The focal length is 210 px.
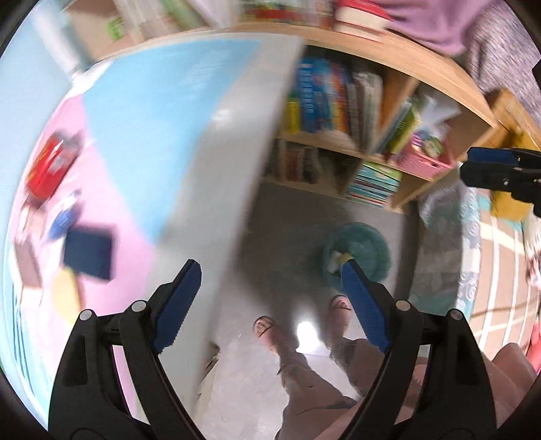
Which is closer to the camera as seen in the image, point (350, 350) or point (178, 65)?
point (178, 65)

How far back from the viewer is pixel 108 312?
0.15 meters

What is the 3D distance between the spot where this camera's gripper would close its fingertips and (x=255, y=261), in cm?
79.3

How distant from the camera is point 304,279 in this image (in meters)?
0.87

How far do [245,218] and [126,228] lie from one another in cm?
12.9

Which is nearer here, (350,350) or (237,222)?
(237,222)

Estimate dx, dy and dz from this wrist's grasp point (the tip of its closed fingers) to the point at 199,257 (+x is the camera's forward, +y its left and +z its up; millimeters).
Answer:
(41, 62, -5)

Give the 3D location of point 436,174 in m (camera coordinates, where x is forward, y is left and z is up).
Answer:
(0.553, -0.577, 0.131)

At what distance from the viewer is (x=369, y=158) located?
621 mm

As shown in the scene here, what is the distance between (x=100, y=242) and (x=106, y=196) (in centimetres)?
6.5

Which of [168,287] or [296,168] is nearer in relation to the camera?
[168,287]

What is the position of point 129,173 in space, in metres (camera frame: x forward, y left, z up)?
(0.199, 0.165, 0.045)

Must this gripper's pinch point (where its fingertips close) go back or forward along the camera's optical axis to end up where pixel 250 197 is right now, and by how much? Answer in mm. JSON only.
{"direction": "forward", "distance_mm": 58}

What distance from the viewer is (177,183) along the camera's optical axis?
0.631 feet

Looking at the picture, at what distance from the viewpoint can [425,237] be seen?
70.7 cm

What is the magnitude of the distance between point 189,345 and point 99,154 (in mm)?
271

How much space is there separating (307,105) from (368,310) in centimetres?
57.2

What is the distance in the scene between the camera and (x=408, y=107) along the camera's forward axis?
1.288 ft

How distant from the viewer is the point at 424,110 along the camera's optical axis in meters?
0.37

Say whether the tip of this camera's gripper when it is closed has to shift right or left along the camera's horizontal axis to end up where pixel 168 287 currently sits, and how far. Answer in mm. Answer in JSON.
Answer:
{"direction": "left", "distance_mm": 46}

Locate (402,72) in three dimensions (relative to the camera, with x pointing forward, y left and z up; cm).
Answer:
(32.5, -29.8, 31.5)

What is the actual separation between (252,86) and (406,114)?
0.43 metres

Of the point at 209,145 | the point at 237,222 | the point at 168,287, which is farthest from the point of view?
the point at 209,145

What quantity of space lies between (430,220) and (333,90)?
0.65 m

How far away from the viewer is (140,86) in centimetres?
24.9

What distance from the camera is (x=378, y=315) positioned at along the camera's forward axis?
0.07 m

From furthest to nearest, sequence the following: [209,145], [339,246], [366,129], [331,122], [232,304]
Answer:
[232,304] > [339,246] > [331,122] > [366,129] > [209,145]
